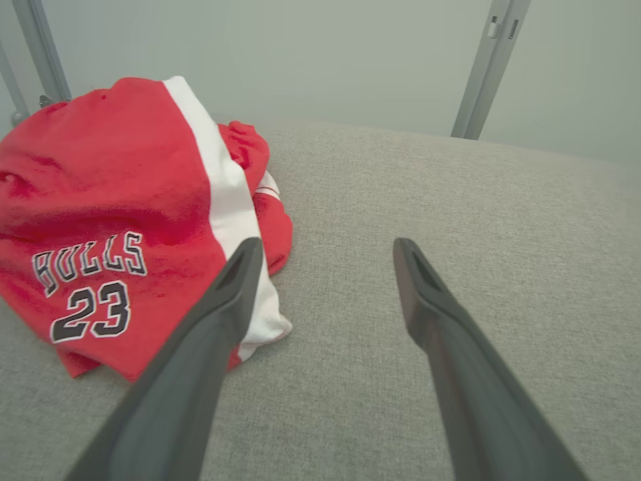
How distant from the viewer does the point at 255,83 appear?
736mm

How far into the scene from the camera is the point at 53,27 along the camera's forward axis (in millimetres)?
692

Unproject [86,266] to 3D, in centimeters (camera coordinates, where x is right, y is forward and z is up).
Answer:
(-12.2, 16.6, -1.3)

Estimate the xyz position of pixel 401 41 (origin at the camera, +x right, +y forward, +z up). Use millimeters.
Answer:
(167, 652, 409)

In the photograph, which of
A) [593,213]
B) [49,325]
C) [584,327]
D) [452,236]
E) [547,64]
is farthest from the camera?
[547,64]

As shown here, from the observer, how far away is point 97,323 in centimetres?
16.1

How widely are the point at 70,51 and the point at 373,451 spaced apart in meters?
0.998

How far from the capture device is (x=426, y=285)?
3.32 inches

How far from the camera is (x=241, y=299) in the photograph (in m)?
0.082

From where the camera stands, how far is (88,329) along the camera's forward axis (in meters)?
0.157

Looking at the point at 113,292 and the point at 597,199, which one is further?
the point at 597,199

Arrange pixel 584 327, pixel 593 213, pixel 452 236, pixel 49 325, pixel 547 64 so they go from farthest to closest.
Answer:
pixel 547 64, pixel 593 213, pixel 452 236, pixel 584 327, pixel 49 325

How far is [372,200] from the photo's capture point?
0.297m

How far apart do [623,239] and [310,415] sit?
1.001ft

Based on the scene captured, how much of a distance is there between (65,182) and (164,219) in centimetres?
5.9

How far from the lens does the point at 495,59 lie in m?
0.661

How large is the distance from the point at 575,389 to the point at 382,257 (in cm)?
13.7

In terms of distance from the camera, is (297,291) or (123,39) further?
(123,39)

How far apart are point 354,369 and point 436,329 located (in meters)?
0.122

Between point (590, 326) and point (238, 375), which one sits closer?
point (238, 375)

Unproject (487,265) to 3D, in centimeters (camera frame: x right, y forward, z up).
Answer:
(12.6, 24.5, -1.9)

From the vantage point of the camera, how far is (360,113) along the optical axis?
756 mm

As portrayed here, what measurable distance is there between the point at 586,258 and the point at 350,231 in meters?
0.190
